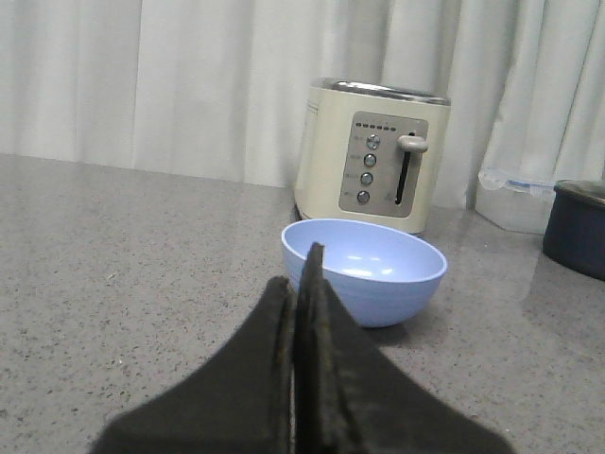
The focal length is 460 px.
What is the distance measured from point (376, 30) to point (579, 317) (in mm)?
521

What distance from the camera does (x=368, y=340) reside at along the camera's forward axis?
8.8 centimetres

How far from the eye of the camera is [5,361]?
0.27m

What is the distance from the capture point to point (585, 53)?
0.76 meters

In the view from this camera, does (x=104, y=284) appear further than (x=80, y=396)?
Yes

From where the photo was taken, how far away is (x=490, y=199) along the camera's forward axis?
2.410ft

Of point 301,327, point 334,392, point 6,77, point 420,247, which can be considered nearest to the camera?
point 334,392

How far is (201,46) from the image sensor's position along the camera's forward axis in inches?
27.98

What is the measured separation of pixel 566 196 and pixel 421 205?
7.73 inches

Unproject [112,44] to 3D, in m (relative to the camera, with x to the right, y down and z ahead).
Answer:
(-0.287, -0.242, 0.702)

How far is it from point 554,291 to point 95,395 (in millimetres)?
442

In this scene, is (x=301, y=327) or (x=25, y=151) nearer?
(x=301, y=327)

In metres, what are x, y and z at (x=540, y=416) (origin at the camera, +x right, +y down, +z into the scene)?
(0.144, 0.128, 0.285)

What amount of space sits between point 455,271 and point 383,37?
1.410 feet

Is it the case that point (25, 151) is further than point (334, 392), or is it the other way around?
point (25, 151)

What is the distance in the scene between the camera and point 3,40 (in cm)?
69.3

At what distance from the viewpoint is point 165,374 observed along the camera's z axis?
277 mm

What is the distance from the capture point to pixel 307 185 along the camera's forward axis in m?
0.54

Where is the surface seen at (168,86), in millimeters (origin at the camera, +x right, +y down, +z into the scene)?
(-209, -186, 723)

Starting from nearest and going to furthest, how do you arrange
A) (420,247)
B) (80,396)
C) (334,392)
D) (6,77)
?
(334,392), (80,396), (420,247), (6,77)

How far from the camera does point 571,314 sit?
0.44 m

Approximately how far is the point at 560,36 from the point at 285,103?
45.1 centimetres

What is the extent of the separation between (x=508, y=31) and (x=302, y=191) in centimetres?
44.6
